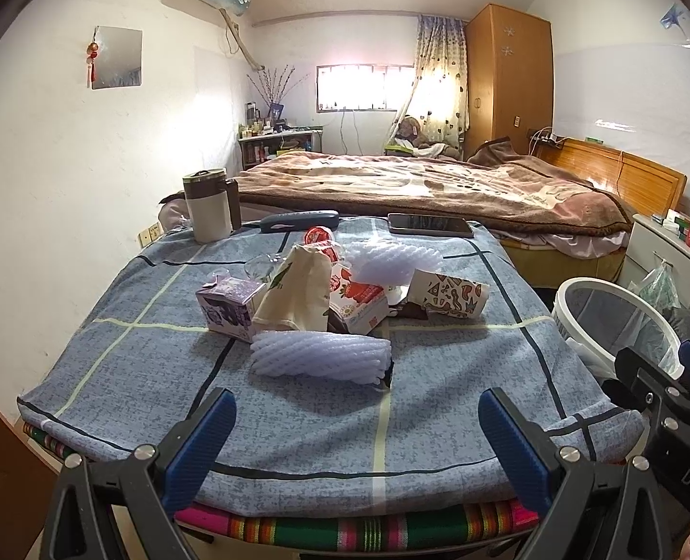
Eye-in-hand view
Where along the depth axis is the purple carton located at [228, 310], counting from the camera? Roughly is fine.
27 cm
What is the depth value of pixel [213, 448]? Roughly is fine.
8 cm
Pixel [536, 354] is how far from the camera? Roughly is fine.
24 cm
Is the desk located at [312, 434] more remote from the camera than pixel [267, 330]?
No
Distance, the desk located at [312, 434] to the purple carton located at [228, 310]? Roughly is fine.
15 cm
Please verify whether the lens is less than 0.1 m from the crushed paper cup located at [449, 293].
No
